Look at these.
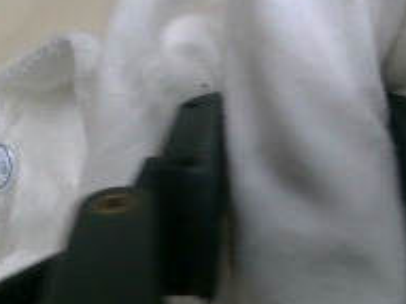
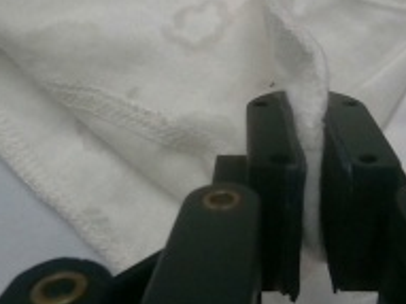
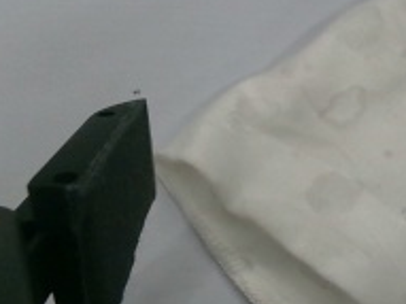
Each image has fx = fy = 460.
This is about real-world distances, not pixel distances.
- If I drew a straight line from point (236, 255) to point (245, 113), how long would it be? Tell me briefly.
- Straight line: 0.053 m.
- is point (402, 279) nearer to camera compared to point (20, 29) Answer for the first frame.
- yes
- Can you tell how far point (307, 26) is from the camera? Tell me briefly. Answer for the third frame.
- About 0.188 m from the camera.
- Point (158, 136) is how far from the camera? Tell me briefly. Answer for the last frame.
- About 0.164 m from the camera.
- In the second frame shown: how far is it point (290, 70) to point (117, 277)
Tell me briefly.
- 0.068 m
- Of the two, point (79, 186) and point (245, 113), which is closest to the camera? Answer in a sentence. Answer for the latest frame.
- Pretty sure it's point (79, 186).
